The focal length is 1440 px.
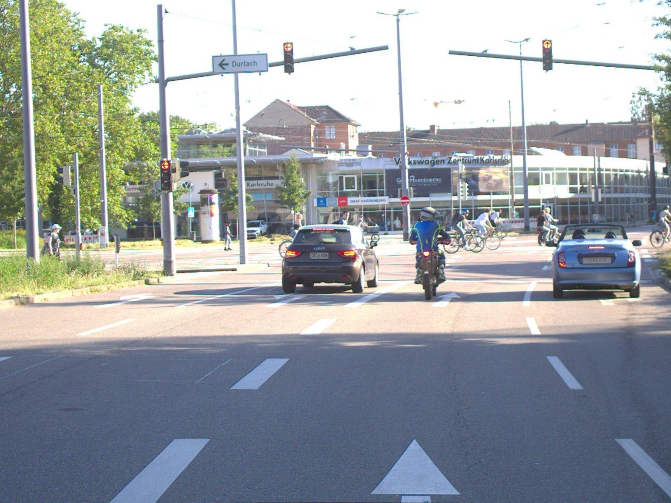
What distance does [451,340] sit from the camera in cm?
1838

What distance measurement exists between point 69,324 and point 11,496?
1305 centimetres

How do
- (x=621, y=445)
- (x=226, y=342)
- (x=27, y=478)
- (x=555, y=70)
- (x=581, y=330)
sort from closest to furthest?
(x=27, y=478), (x=621, y=445), (x=226, y=342), (x=581, y=330), (x=555, y=70)

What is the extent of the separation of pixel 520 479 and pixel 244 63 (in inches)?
1204

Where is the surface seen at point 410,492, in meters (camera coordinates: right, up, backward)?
(0.43, -1.37, -8.21)

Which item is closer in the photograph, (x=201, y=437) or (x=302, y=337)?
(x=201, y=437)

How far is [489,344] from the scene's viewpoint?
1769 centimetres

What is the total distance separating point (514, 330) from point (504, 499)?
11773 mm

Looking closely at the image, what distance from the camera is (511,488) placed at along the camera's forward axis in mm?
8376

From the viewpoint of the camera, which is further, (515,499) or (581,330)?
(581,330)

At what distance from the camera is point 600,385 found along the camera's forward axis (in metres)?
13.5

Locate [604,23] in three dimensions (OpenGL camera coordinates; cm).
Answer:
(714, 602, -3822)

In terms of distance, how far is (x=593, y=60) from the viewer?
38.2m

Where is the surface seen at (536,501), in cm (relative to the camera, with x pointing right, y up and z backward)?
(111, -137, -791)

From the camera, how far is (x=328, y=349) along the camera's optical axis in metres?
17.1

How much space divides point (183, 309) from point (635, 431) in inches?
568

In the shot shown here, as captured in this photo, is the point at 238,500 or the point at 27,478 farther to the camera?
the point at 27,478

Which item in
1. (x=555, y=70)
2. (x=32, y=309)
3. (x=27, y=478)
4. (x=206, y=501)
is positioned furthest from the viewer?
(x=555, y=70)

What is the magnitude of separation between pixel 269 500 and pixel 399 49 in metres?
31.1

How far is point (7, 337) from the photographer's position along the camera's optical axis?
19.0m

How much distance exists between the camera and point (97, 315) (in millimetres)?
23276

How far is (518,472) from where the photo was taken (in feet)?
29.1

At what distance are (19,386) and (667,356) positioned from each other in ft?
23.6
